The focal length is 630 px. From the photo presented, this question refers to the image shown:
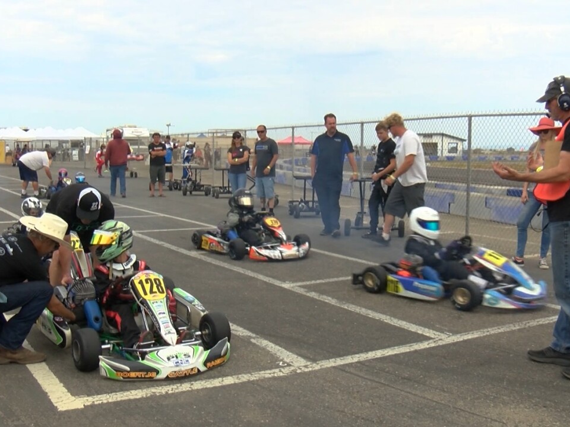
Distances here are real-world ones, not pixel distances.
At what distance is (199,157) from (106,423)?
2211 cm

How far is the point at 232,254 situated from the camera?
8.33 metres

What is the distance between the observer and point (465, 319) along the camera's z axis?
18.7 ft

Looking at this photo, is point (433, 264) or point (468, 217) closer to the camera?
point (433, 264)

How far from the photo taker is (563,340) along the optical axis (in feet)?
15.1

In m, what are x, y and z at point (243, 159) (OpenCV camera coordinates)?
(-0.93, -1.19, 13.81)

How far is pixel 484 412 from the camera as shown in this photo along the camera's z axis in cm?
371

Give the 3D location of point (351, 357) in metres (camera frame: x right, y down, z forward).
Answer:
(0.49, 1.06, 4.64)

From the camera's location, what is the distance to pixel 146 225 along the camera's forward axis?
11.9 metres

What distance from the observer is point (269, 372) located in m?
4.31

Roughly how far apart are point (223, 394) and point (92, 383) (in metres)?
0.90

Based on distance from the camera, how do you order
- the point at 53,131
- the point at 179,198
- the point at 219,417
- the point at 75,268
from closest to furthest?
the point at 219,417 → the point at 75,268 → the point at 179,198 → the point at 53,131

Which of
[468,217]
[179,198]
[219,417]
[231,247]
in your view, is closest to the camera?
[219,417]

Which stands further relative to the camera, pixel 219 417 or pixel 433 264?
pixel 433 264

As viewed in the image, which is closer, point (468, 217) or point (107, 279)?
point (107, 279)

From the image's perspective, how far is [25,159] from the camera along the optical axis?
1532cm

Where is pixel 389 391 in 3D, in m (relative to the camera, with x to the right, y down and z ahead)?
(0.66, 1.13, 4.00)

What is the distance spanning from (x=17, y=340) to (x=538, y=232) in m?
9.39

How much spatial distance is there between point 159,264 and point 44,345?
321cm

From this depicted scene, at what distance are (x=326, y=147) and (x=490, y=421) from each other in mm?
7336

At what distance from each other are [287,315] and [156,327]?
164 cm

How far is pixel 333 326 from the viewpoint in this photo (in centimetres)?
545

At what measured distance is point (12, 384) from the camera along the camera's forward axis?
13.2 ft
